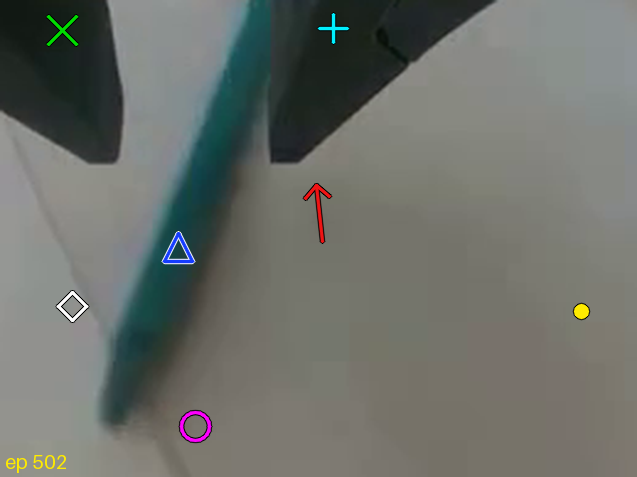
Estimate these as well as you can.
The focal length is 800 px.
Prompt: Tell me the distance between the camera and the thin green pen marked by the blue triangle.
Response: ~11.9 cm

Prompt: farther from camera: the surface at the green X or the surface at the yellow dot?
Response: The surface at the yellow dot

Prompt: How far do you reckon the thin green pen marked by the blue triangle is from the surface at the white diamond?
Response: ~1.9 cm

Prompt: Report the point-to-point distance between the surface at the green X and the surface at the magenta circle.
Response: ~5.4 cm

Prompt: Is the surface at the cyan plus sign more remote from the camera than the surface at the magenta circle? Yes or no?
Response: No

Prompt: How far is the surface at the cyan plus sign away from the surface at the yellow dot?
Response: ~5.5 cm

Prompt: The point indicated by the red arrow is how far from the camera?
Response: ~12.1 cm

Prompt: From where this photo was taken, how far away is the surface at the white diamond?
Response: ~12.0 cm

